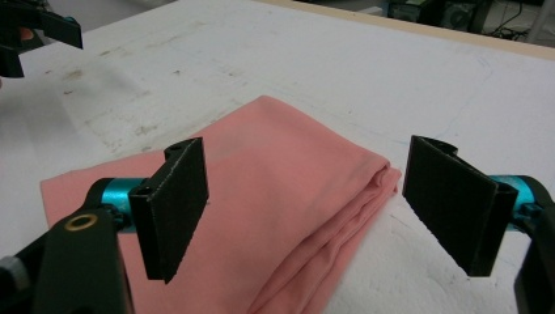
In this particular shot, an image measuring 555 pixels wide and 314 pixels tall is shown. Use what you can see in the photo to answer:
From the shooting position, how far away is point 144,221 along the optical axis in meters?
0.069

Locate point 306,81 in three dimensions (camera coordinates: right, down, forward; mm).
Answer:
(32, -80, 305)

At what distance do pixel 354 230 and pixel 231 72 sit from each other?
0.246 meters

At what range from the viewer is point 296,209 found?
170mm

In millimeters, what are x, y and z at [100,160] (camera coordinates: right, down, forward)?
(-155, 3, 248)

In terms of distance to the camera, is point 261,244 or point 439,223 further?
point 261,244

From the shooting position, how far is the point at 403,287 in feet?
0.481

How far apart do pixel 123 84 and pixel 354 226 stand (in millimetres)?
324

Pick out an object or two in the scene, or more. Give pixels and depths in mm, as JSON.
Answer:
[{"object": "folded cloth", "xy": [282, 177], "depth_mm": 189}]

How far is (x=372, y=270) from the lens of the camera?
0.509ft

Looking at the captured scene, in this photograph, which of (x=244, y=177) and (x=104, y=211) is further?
(x=244, y=177)

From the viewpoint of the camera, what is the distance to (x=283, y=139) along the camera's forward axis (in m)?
0.217

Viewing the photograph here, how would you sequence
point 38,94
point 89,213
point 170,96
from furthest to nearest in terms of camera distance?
point 38,94
point 170,96
point 89,213

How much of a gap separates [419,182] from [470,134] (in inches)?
6.46

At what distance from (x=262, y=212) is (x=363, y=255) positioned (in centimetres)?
6.3

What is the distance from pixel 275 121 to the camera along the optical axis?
234mm

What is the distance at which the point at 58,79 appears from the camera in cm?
38.5

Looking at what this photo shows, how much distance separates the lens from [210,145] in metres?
0.227
